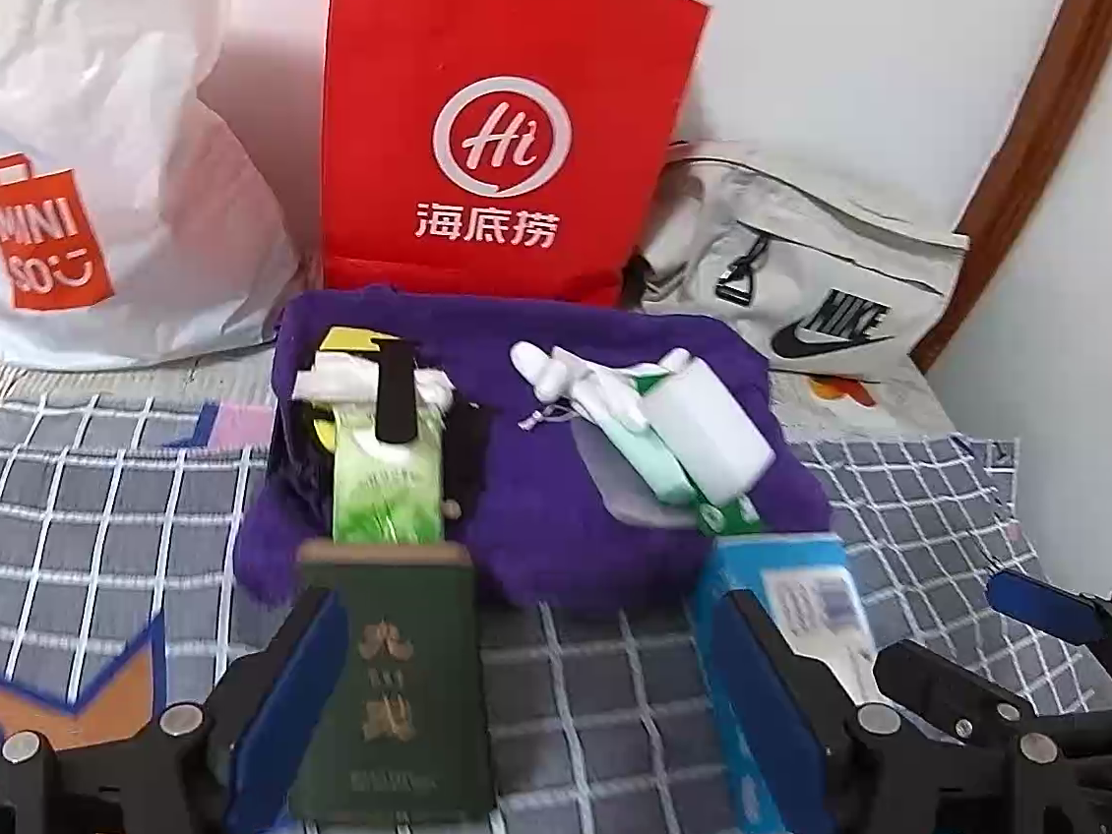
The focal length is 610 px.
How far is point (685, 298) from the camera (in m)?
0.475
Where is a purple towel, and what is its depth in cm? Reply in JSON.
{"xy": [541, 536], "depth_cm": 32.2}
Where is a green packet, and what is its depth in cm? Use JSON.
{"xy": [383, 487], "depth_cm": 29.5}
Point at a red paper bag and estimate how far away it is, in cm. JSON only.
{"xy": [503, 96], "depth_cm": 32.3}
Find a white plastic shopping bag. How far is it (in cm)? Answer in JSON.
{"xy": [115, 225], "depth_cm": 25.0}
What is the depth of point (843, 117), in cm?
47.4
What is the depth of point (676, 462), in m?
0.358
